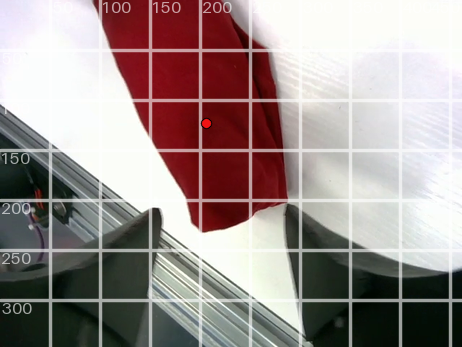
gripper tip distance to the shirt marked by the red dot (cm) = 6.3
